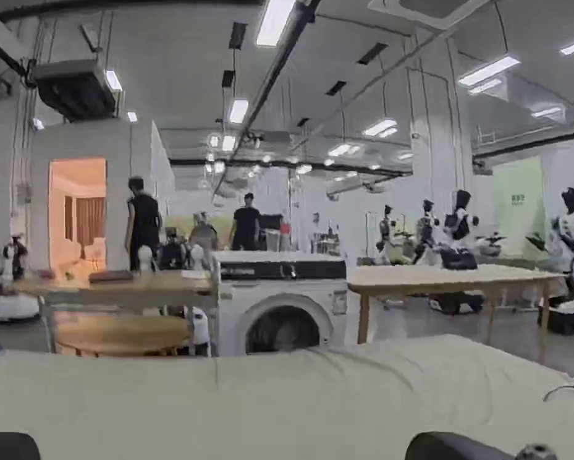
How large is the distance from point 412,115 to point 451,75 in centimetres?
128.2

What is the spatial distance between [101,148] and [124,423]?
20.896ft

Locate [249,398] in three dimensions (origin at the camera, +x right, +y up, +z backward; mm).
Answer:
(-78, -394, -760)

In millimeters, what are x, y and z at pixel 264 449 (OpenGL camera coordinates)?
(-27, -387, -545)

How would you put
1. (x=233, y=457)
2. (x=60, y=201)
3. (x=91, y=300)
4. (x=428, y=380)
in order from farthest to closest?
1. (x=60, y=201)
2. (x=91, y=300)
3. (x=428, y=380)
4. (x=233, y=457)

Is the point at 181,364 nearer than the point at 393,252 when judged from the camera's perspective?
Yes

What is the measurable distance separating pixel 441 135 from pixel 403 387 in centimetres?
694.9

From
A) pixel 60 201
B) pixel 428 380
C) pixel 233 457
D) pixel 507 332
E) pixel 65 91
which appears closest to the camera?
pixel 233 457

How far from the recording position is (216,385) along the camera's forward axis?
82.7 centimetres

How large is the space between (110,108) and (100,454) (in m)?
6.47

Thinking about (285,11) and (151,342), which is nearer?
(151,342)

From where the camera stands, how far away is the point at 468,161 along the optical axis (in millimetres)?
6743

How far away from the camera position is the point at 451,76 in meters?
6.70

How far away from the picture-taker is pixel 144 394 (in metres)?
0.73

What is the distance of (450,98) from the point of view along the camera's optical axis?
6.71 metres

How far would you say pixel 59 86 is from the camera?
14.342 ft

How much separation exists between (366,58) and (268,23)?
4.83 meters

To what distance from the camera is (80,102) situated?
16.166 ft

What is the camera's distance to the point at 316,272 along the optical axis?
5.111 ft

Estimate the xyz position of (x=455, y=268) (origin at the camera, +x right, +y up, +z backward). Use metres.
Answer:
(1.175, -0.233, -2.283)

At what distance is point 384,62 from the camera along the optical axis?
8033 millimetres

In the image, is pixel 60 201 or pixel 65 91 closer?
pixel 65 91

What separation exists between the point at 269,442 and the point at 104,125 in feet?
21.94
